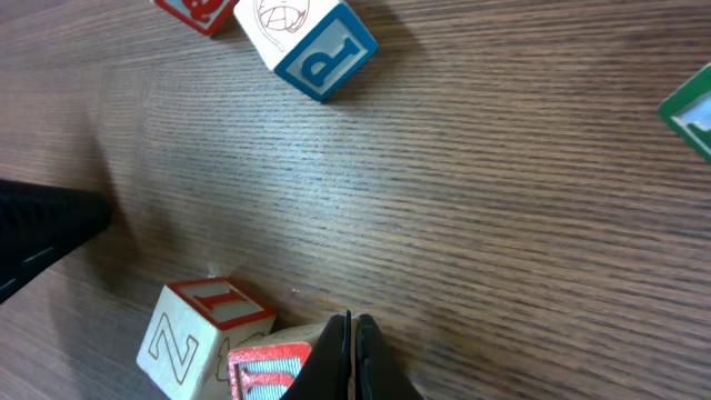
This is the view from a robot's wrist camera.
Depth-wise, of the spot at pixel x=192, y=220 and the dark wood-grain counter at x=500, y=167, the nearer is the dark wood-grain counter at x=500, y=167.
The z-distance from the camera to the spot at pixel x=311, y=60 is 0.11m.
As the crow flies, the dark wood-grain counter at x=500, y=167 to the spot at pixel x=192, y=220 is 0.13m.
In the depth comparison of the spot at pixel x=532, y=55 and the spot at pixel x=47, y=238, the closer one is the spot at pixel x=532, y=55.
The range from the camera to the spot at pixel x=197, y=223 is 0.16m.
The estimated depth of the spot at pixel x=357, y=243 from the camera is 0.12m.
The segment joining the spot at pixel x=341, y=21 and the spot at pixel x=47, y=238 has a length of 0.15m.
Along the camera's viewing axis, the spot at pixel x=341, y=21 is 0.11m out.
